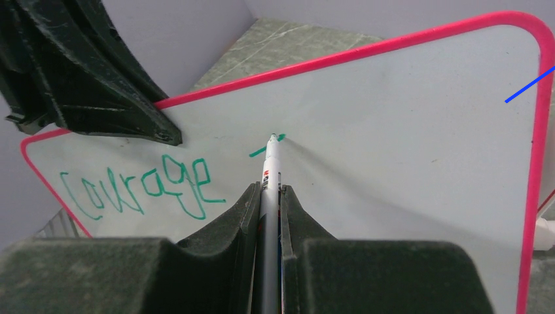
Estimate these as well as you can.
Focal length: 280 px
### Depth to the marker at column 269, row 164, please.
About 153 millimeters.

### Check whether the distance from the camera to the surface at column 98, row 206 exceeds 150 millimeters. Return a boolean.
True

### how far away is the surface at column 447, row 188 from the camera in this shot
About 171 millimeters.

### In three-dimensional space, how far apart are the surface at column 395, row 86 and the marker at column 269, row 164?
About 80 millimeters.

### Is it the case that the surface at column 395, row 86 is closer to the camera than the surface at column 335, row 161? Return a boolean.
True

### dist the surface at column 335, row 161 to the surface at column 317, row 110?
About 35 millimeters.

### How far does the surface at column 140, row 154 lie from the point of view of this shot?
About 236 millimeters.

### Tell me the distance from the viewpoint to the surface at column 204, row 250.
About 66 millimeters.

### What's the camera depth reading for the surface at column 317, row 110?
About 172 millimeters.

